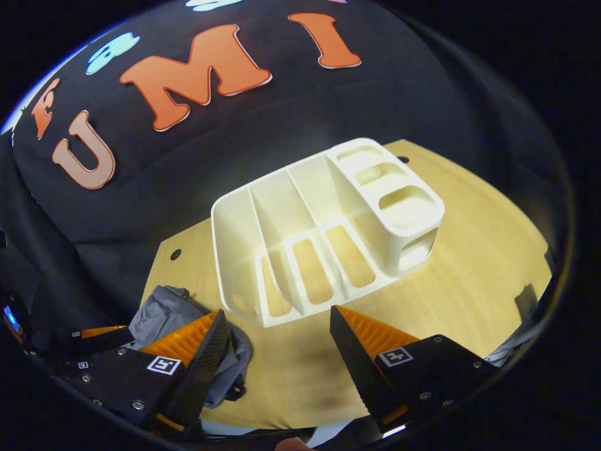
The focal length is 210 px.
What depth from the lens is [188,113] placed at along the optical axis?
38.7cm

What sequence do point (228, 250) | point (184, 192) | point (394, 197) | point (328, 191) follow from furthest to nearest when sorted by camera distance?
1. point (184, 192)
2. point (328, 191)
3. point (228, 250)
4. point (394, 197)

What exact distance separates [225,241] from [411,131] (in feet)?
2.632

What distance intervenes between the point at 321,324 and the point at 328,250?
0.551 ft

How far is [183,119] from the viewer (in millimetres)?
393

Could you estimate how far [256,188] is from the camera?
0.365 meters

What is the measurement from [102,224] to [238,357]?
31.19 inches

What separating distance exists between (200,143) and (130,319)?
0.986 m

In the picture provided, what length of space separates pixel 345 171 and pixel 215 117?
15.30 inches

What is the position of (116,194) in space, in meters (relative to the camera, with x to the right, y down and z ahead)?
(-0.630, -0.133, 0.466)

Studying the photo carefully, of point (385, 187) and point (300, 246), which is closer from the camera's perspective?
point (385, 187)

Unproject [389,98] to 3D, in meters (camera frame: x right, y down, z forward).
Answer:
(0.323, -0.480, 0.499)

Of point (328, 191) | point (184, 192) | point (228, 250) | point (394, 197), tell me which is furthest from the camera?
point (184, 192)

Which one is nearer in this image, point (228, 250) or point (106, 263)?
point (228, 250)

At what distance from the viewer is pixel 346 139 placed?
61.1 cm

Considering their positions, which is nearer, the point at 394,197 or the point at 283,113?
the point at 394,197

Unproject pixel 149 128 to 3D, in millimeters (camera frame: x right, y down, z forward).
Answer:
(-395, -313, 367)

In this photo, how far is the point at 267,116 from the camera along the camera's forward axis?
47.6cm

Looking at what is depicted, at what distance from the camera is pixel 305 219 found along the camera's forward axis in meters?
0.439

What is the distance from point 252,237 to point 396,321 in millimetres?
345

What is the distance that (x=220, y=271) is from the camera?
0.271m

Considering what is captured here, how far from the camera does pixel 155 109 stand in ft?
1.097

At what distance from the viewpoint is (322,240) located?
42.5cm
